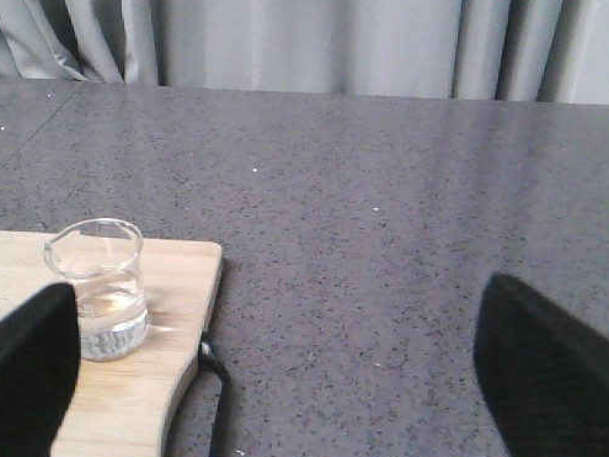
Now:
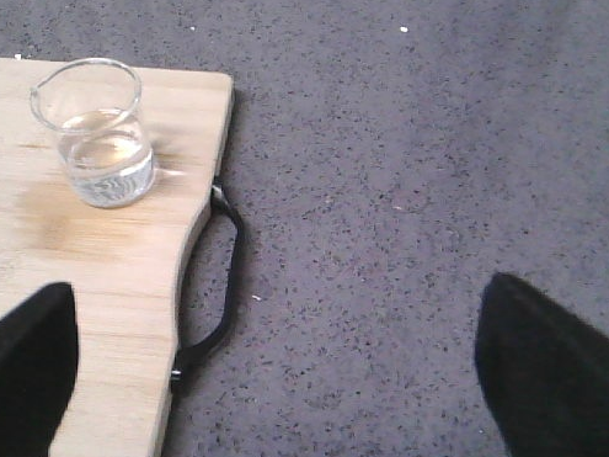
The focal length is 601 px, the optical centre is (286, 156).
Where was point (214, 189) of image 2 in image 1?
[202, 345]
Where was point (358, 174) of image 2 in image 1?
[339, 333]
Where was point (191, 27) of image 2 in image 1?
[186, 207]
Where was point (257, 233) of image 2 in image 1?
[242, 389]
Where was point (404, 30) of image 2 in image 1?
[376, 209]
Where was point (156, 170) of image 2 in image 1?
[149, 327]
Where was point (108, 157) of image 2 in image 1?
[106, 309]
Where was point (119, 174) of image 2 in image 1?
[114, 329]
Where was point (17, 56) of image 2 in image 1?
[27, 231]
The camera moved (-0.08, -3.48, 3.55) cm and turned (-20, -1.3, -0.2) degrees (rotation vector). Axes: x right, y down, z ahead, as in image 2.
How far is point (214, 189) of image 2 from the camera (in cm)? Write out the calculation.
Match in image 1: (202, 345)
Lens distortion: small
With the camera's turn undone = (202, 345) rotated by (20, 1.3, 0.2) degrees = (219, 129)
Parallax in y = 129 − 189 = -60 px
Pixels from centre = 129 − 156 = -27 px
Depth = (focal length × move down − pixels from centre × move ahead) ÷ parallax = (601 × (-3.48) − (-27) × 3.55) ÷ (-60) = (-2091.48 − (-95.85)) ÷ (-60) = -1995.63 ÷ (-60) = 33.3 cm
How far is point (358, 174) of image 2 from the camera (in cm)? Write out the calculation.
Match in image 1: (339, 333)
Lens distortion: small
With the camera's turn undone = (339, 333) rotated by (20, 1.3, 0.2) degrees = (350, 119)
Parallax in y = 119 − 174 = -55 px
Pixels from centre = 119 − 156 = -37 px
Depth = (focal length × move down − pixels from centre × move ahead) ÷ parallax = (601 × (-3.48) − (-37) × 3.55) ÷ (-55) = (-2091.48 − (-131.35)) ÷ (-55) = -1960.13 ÷ (-55) = 35.6 cm
